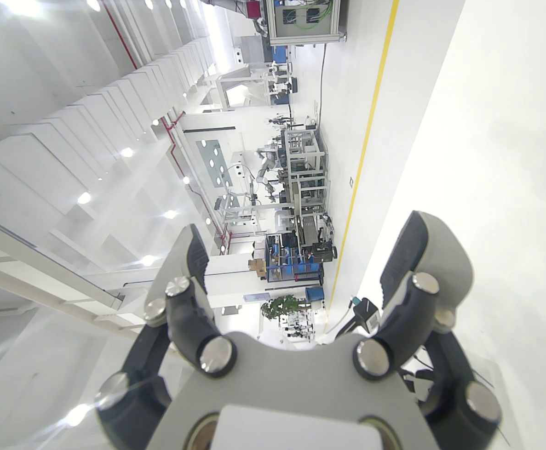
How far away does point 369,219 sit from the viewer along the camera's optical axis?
227.2 centimetres

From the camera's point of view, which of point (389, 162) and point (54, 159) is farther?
point (54, 159)

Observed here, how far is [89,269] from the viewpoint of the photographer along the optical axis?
12.057 feet

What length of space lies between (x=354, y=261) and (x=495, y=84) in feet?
10.050

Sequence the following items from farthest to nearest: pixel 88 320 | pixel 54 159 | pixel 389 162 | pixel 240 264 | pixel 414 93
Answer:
pixel 240 264
pixel 88 320
pixel 54 159
pixel 389 162
pixel 414 93

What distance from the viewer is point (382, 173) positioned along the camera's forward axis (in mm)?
1819

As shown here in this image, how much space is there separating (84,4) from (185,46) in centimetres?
226.7

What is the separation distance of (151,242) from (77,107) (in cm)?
305.6

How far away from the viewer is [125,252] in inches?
182.06

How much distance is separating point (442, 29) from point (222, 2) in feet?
8.476

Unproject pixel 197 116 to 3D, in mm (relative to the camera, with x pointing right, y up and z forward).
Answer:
(-2314, 3403, 6445)

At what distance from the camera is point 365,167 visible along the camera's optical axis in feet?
7.253

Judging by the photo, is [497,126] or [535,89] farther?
[497,126]

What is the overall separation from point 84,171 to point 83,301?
1.874m

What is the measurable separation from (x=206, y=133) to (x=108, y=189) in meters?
3.709

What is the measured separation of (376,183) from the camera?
1.989 m

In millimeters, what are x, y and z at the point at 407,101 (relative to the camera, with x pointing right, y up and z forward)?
(991, 909, 1336)

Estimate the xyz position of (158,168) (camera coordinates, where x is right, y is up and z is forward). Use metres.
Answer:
(-2.811, 1.426, 5.373)

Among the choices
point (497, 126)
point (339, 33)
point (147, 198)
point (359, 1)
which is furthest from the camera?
point (147, 198)

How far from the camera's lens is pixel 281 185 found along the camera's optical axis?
16.469 ft

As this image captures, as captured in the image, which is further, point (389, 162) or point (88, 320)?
point (88, 320)

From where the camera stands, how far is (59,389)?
3.465 metres

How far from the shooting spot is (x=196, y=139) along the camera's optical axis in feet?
22.408
